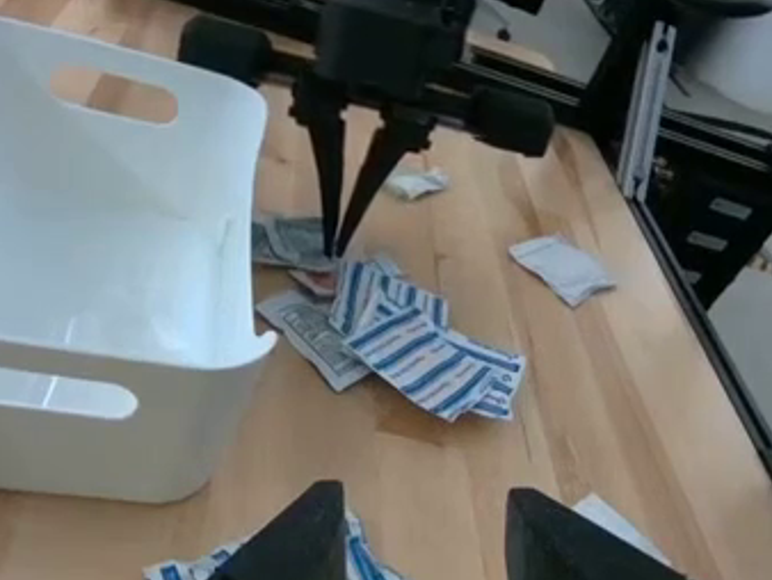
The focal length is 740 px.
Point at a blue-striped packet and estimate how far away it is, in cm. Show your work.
Position in the image: (439, 377)
Endpoints: (372, 322), (474, 403)
Apparent size = √((474 - 372)² + (403 - 322)²) = 130 px
Real size ≈ 6.4 cm
Depth = focal length × real size / apparent size = 740 × 6.4 / 130 = 36.4 cm
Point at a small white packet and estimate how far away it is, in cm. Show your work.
Position in the image: (572, 270)
Endpoints: (531, 240), (595, 292)
Apparent size = √((595 - 531)² + (292 - 240)²) = 82 px
Real size ≈ 5.5 cm
Depth = focal length × real size / apparent size = 740 × 5.5 / 82 = 49.6 cm
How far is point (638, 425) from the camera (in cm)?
39.7
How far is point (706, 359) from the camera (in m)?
0.468
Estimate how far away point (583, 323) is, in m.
0.451
